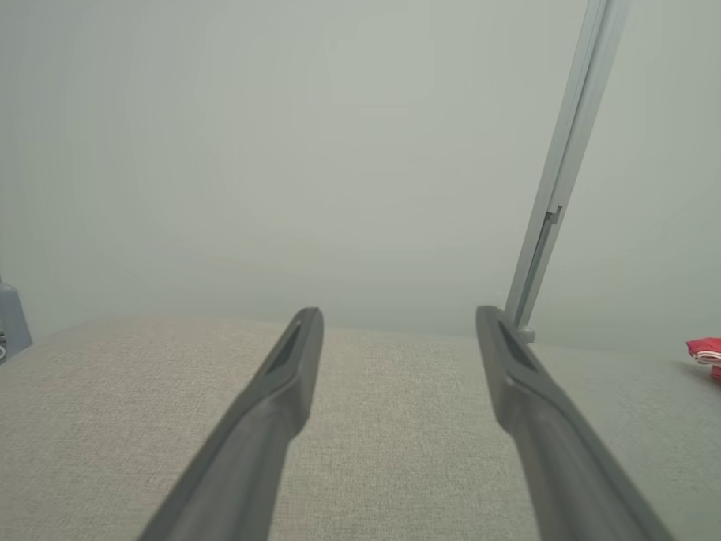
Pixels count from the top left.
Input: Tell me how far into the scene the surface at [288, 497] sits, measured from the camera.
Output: 26.3 centimetres
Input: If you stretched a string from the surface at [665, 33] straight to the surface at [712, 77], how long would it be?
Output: 12.1 centimetres
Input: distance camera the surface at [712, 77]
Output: 57.9 centimetres
